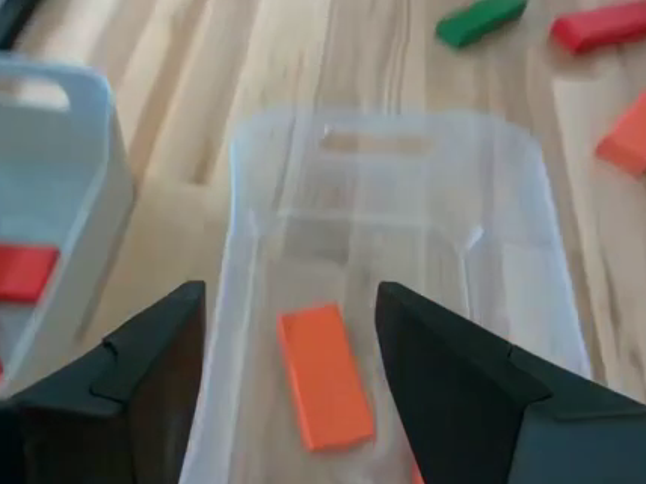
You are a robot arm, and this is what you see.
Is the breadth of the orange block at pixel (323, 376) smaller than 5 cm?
yes
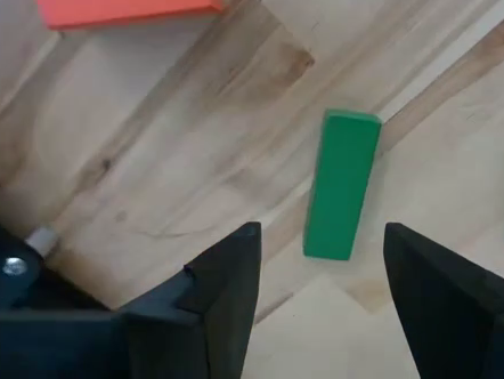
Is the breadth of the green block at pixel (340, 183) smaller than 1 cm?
no
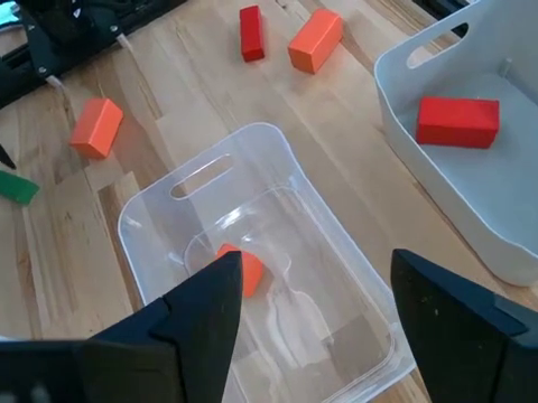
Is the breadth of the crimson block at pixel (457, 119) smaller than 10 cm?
yes
